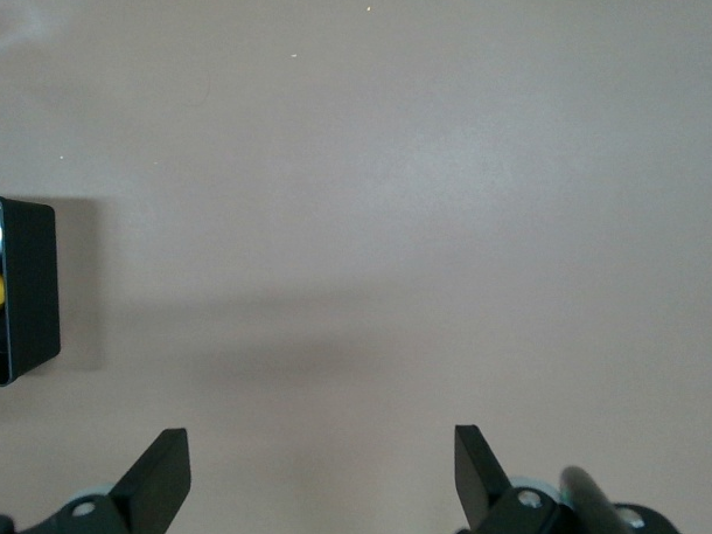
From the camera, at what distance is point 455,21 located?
580 millimetres

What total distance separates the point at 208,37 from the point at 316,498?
669mm

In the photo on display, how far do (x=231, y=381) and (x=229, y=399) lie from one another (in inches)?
1.07

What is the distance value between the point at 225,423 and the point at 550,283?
50.2cm

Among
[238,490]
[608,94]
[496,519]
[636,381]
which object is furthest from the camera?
[238,490]

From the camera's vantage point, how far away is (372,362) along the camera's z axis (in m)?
0.636

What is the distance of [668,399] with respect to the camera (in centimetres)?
61.4

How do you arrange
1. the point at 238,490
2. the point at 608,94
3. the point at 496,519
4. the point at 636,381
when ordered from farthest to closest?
1. the point at 238,490
2. the point at 636,381
3. the point at 608,94
4. the point at 496,519

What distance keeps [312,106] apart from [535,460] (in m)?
0.580

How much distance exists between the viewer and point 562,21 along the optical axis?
57.2cm

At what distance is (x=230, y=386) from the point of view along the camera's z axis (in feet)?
2.148

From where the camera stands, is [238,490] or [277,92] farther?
[238,490]

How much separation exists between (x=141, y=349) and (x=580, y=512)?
65.9 centimetres

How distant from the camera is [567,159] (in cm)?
58.9

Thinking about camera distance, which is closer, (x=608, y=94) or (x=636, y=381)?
(x=608, y=94)

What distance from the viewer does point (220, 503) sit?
0.676m

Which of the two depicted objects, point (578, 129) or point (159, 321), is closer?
point (578, 129)

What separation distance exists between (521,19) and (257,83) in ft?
1.153

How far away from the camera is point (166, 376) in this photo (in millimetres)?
660

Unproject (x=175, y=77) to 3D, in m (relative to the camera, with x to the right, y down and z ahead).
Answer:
(-0.247, -0.258, 0.612)

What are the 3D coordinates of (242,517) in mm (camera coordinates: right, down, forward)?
(-173, 379, 676)

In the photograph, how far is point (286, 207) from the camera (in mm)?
621

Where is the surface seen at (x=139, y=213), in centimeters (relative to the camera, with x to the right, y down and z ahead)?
(-30.8, -7.6, 63.6)
